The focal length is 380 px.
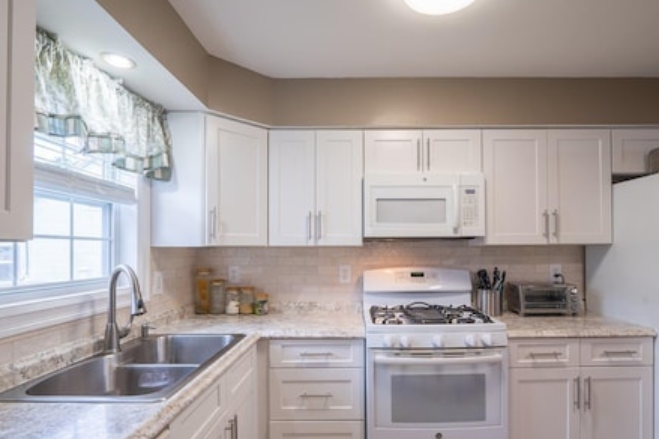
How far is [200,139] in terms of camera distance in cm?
232

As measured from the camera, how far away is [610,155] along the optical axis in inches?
90.9

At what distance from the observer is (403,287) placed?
8.27ft

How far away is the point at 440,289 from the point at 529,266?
707 mm

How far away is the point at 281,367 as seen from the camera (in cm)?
209

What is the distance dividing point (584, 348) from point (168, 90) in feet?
8.62

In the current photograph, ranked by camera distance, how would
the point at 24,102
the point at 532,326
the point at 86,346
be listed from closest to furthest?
the point at 24,102 → the point at 86,346 → the point at 532,326

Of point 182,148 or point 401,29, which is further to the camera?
point 182,148

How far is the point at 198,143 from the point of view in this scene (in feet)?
7.60

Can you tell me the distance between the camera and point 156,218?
2333 mm

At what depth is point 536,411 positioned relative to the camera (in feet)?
6.42

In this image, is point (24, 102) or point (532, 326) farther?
point (532, 326)

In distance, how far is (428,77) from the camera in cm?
244

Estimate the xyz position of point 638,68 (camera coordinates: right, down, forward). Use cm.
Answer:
(192, -93, 219)

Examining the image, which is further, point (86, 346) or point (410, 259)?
point (410, 259)

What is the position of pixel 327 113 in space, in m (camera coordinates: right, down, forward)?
(0.01, -0.68, 2.50)

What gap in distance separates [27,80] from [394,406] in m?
1.97

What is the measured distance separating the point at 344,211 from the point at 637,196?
1.76m

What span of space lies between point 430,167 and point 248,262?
4.72 feet

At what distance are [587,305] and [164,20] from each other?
9.99 ft

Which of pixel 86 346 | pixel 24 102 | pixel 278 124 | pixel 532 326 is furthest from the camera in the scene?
pixel 278 124

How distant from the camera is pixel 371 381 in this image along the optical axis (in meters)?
1.98

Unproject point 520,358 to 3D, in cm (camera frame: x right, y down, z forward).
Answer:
(108, 78, 199)
